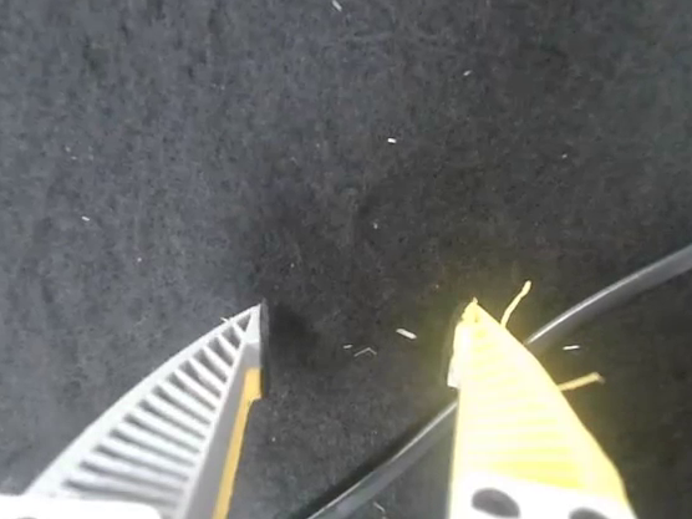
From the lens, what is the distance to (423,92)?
0.376ft

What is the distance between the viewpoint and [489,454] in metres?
0.084

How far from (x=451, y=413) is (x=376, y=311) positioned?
0.091 ft

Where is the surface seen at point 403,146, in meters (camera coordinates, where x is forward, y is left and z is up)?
(0.116, -0.012, 0.023)

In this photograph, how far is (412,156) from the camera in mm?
117

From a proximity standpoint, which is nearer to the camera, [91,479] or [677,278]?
[91,479]

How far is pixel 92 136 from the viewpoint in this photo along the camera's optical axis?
0.116m

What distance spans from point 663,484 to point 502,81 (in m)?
0.095

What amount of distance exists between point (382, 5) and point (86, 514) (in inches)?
3.92

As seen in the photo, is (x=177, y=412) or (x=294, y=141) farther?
(x=294, y=141)

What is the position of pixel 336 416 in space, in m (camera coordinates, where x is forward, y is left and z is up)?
(0.127, 0.002, -0.035)

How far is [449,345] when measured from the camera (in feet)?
0.404

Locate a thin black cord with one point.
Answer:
[637,280]

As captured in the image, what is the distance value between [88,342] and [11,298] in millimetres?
19

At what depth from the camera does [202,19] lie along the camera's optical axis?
0.367ft

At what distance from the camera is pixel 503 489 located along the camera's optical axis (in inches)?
2.93

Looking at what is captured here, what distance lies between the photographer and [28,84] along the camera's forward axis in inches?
4.48
